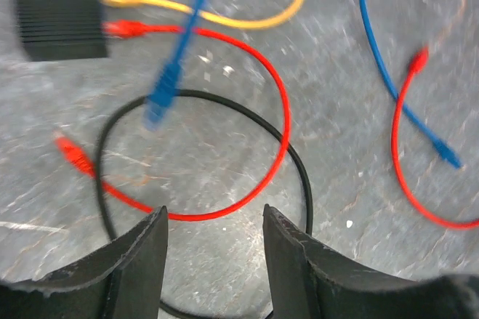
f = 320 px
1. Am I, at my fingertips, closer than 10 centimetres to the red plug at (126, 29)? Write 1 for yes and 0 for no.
0
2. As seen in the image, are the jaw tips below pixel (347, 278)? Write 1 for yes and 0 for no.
0
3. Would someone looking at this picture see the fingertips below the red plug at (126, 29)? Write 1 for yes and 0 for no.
1
